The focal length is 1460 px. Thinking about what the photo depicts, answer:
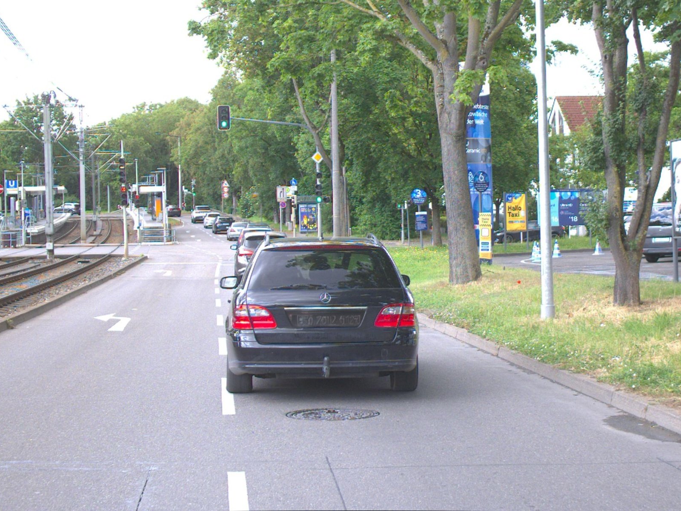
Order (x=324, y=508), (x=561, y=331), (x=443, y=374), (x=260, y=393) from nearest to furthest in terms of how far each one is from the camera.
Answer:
1. (x=324, y=508)
2. (x=260, y=393)
3. (x=443, y=374)
4. (x=561, y=331)

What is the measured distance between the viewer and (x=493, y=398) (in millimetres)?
13537

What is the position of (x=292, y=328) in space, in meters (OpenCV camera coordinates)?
(-0.40, 0.61, 12.26)

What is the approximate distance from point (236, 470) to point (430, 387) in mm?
4123

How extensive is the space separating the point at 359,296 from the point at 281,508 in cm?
435

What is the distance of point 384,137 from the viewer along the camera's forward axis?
64.1 m

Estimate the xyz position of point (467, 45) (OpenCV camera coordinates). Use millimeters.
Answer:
(2569, -4190, 29332)

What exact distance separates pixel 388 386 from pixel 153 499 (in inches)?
175

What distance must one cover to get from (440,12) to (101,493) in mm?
21163

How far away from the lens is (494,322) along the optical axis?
20589mm

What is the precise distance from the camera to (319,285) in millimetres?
12626

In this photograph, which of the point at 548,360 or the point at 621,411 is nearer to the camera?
the point at 621,411

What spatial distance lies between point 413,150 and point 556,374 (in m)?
48.2

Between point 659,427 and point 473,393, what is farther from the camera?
point 473,393

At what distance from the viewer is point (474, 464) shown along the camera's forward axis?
955 cm

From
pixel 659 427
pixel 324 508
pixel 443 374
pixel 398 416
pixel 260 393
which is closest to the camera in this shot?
pixel 324 508

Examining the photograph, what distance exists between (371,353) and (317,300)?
0.64m

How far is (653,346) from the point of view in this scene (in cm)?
1537

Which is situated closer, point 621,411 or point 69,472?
point 69,472

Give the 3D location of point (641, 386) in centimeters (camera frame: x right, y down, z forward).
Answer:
(260, 112, 1259)

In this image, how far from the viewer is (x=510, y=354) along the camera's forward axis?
1746 centimetres

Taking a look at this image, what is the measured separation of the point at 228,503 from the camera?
832 centimetres

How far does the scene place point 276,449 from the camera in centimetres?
1030
